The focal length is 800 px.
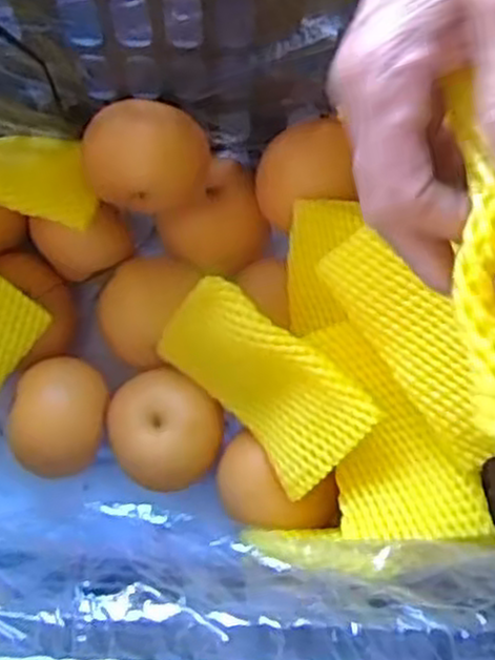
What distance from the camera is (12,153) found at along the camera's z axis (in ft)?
1.809

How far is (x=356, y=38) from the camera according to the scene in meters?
0.263

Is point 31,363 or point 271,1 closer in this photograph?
point 271,1

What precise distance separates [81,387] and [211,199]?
163 mm

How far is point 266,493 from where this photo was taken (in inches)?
21.26

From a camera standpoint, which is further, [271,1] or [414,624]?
[271,1]

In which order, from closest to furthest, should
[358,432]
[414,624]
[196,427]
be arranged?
1. [414,624]
2. [358,432]
3. [196,427]

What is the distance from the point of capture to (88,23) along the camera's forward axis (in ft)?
1.508

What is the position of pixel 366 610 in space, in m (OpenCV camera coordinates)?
(0.049, 0.117, 0.340)

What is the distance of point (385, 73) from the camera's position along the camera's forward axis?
0.252 m

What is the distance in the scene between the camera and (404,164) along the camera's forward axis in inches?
10.15

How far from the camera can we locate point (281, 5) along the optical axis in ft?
1.438

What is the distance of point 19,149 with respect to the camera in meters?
0.555

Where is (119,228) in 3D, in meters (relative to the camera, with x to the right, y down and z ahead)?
(-0.094, -0.075, 0.577)

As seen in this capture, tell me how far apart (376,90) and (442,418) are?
0.253 metres

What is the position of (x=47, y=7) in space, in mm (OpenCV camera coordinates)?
(-114, -184, 444)

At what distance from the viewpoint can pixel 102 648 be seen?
32.1 centimetres

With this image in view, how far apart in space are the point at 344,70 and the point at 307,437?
28.3cm

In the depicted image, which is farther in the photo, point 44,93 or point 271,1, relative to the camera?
point 44,93

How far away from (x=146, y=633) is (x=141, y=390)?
24.7 centimetres

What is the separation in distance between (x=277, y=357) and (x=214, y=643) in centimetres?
20.7

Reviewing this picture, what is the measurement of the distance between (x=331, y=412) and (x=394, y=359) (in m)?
0.051

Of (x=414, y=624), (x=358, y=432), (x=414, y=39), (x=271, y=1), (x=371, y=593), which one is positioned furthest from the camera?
(x=358, y=432)
